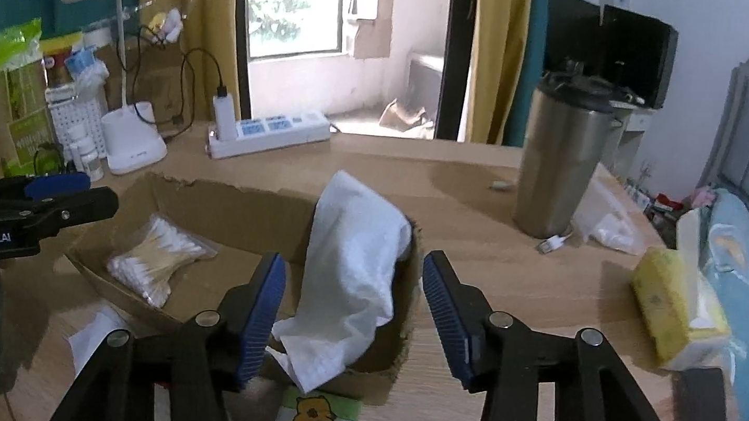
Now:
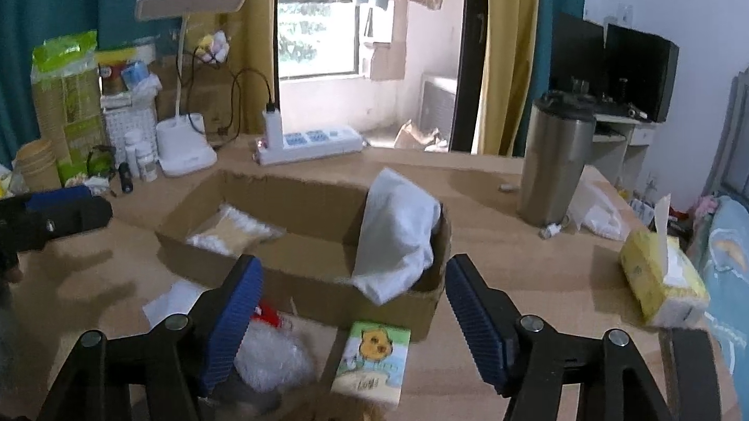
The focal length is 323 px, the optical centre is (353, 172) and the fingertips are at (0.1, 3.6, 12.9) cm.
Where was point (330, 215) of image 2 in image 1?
[275, 228]
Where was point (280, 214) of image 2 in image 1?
[216, 226]
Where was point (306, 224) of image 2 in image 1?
[247, 238]
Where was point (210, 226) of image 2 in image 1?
[135, 245]
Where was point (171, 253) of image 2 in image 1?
[89, 279]
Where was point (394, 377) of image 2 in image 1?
out of view
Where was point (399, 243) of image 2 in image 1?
[344, 292]
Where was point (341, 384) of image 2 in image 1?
out of view
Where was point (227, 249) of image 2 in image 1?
[147, 277]
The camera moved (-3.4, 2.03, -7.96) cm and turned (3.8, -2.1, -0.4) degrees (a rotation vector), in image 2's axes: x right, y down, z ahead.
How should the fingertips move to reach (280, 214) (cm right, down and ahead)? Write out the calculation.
Same point in image 1: (216, 226)
Lens distortion: too large to triangulate
Estimated depth ≈ 35.8 cm
Right of the camera ≈ -8.3 cm
Down from the camera ≈ 4.8 cm
Offset = (right, down, depth) − fingertips = (-8.3, 4.8, 35.8) − (0.1, 3.6, 12.9) = (-8.4, 1.2, 22.9) cm
Would the fingertips close on that exact spot? no
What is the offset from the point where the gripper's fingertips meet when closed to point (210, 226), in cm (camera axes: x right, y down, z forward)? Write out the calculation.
Same point in image 1: (135, 245)
Lens distortion: too large to triangulate
Estimated depth ≈ 31.7 cm
Right of the camera ≈ -15.2 cm
Down from the camera ≈ 5.8 cm
Offset = (right, down, depth) − fingertips = (-15.2, 5.8, 31.7) − (0.1, 3.6, 12.9) = (-15.3, 2.2, 18.8) cm
Would the fingertips close on that exact spot? no
